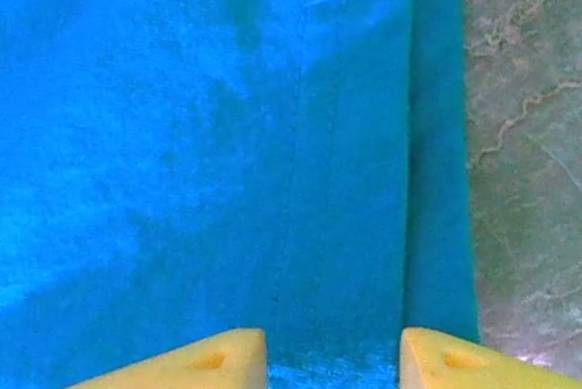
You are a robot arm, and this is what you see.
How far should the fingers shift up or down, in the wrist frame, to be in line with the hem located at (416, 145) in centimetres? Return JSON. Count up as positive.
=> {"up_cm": 2.2}
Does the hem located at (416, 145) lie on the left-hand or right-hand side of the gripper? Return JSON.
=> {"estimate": "right"}
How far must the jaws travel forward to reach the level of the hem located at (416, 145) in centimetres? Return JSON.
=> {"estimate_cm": 2.6}
